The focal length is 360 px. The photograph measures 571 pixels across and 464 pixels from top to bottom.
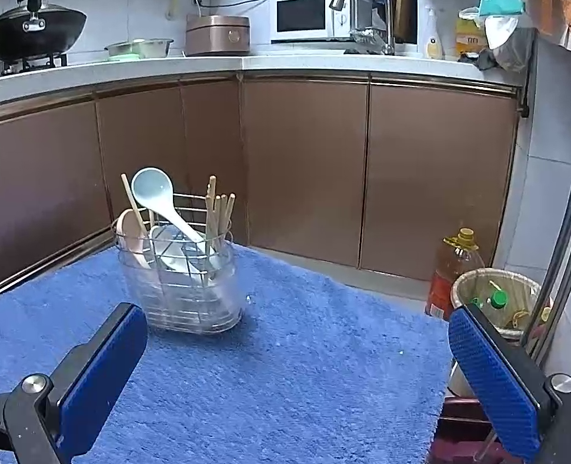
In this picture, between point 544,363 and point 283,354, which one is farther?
point 544,363

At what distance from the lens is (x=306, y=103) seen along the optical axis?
1110 mm

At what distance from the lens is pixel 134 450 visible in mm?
274

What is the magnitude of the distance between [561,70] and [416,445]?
2.720 feet

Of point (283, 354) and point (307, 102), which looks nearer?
point (283, 354)

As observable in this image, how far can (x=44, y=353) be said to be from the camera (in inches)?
14.59

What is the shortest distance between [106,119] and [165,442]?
2.285ft

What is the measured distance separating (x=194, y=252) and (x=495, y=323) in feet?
2.079

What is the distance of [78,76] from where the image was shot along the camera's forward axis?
0.618 meters

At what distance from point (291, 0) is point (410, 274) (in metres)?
1.336

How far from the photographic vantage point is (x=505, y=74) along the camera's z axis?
789 millimetres

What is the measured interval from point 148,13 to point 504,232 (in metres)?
1.663

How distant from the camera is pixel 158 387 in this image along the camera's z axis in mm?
350

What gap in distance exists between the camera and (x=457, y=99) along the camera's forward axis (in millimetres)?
895

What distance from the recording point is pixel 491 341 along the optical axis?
8.8 centimetres

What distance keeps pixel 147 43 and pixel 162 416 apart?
1.221 meters

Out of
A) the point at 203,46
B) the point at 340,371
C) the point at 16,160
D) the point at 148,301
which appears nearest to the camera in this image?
the point at 340,371

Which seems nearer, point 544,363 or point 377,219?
point 544,363

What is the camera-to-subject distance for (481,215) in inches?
39.15

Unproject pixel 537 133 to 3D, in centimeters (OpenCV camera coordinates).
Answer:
(59.9, -22.4, 68.5)

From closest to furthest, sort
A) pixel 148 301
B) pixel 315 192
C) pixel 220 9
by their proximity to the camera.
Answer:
pixel 148 301
pixel 315 192
pixel 220 9

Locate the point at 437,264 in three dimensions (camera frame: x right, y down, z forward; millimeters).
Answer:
(443, 102, 997)

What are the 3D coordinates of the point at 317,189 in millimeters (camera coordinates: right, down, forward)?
(109, -142, 1217)
